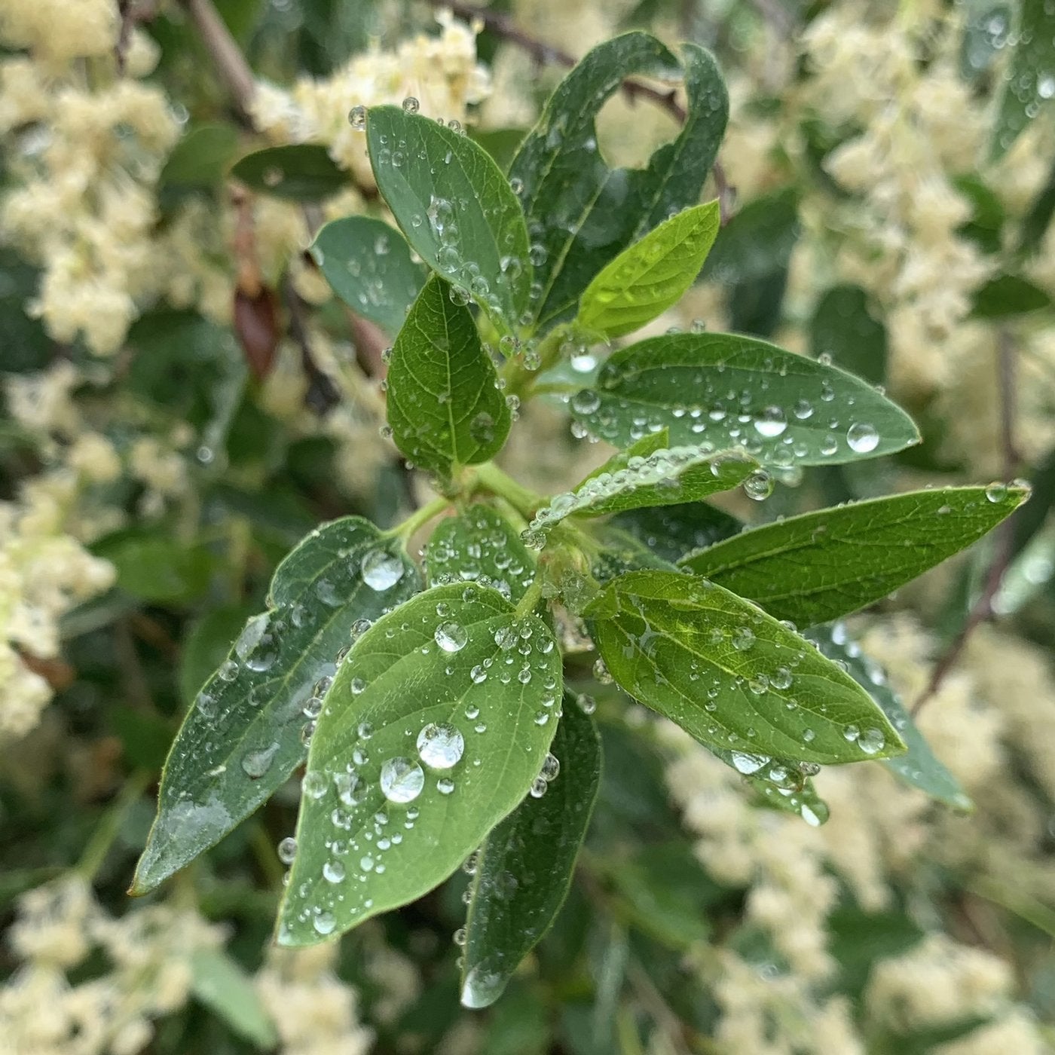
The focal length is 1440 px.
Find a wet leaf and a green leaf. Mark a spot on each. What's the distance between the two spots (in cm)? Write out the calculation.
Wet leaf: pixel (417, 754), depth ≈ 15.1 cm
Green leaf: pixel (268, 691), depth ≈ 17.0 cm
Gap in the image plane ≈ 1.9 cm
Depth gap = 17.0 - 15.1 = 1.9 cm
Total distance = √(gap in the image plane² + depth gap²) = √(1.9² + 1.9²) = 2.7 cm
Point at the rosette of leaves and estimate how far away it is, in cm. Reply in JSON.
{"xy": [511, 564], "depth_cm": 17.7}
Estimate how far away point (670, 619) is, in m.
0.163
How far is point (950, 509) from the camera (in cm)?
15.8
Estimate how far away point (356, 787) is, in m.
0.146
